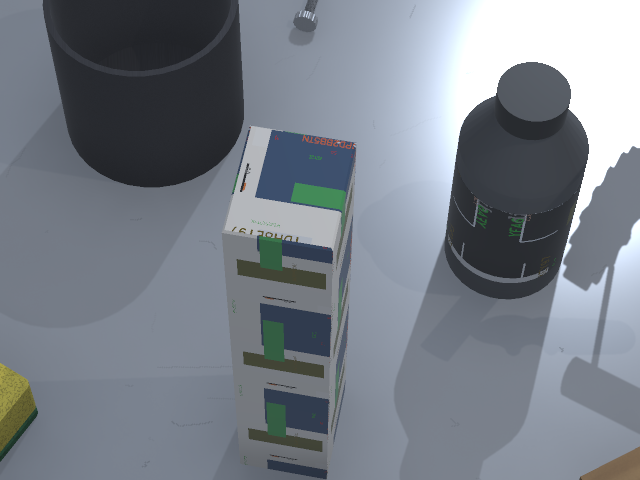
depth of the box at pixel <289, 296>: 58.7 cm
camera-to-bottle at pixel <516, 184> distance: 69.0 cm
front-most of the surface at <529, 10>, the surface at <193, 476>: the surface at <193, 476>
lens-to-surface at <183, 140> distance: 76.9 cm
the surface at <537, 161> camera distance: 68.5 cm
